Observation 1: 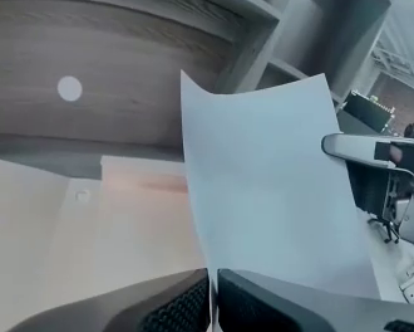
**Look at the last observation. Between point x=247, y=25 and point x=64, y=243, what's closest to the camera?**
The nearer one is point x=64, y=243.

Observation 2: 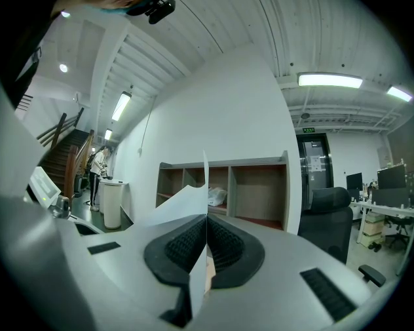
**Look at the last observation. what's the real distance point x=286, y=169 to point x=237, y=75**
Straight line: 36.5 in.

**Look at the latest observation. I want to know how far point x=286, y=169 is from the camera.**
Point x=286, y=169 sits about 13.1 in away.

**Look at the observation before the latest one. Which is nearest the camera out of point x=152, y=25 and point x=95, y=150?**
Point x=152, y=25 is nearer.

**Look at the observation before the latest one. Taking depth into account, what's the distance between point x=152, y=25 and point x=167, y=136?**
Straight line: 9.8 in.

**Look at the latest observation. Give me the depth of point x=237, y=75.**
27.9 in from the camera.

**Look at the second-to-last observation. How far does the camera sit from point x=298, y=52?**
That's 16.3 in.

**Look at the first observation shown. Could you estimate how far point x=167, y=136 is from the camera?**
Maybe 18.4 in.

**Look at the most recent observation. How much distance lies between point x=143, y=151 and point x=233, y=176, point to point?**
Looks like 61.3 in.

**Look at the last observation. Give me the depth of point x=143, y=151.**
57.8 in or so.

